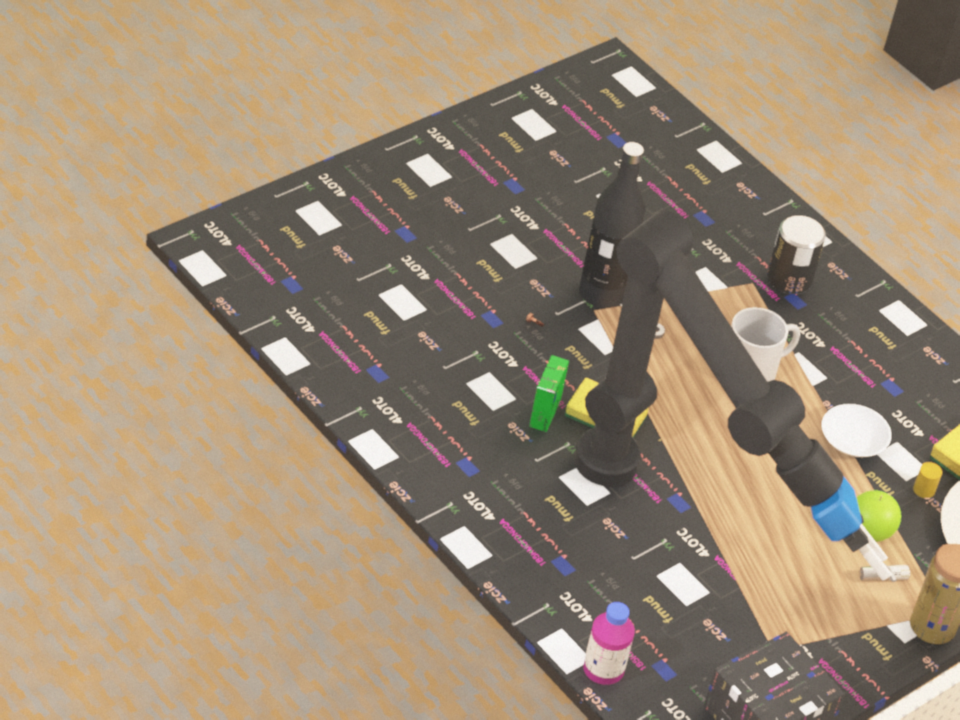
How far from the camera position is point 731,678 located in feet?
12.116

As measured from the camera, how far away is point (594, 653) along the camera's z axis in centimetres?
373.4

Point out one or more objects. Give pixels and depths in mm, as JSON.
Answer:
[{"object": "can", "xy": [796, 254], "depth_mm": 4298}, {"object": "bottle", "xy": [609, 645], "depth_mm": 3707}]

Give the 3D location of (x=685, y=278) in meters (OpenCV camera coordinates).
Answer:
(0.279, -0.111, 3.700)

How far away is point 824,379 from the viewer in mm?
4239

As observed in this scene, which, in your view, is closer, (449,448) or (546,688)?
(449,448)

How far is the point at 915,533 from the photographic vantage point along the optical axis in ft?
13.242

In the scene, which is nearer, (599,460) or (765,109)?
(599,460)

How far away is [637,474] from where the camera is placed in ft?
13.289

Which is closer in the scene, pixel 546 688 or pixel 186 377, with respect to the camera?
pixel 546 688

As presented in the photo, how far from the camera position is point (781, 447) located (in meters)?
3.663

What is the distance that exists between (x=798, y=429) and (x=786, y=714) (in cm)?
38.3

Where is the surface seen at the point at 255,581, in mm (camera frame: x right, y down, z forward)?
(-396, 391, 4810)

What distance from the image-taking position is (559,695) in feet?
15.473

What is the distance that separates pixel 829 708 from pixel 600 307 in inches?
33.80

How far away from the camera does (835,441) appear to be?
4140mm

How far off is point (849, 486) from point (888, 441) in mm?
392

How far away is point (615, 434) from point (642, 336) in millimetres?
204
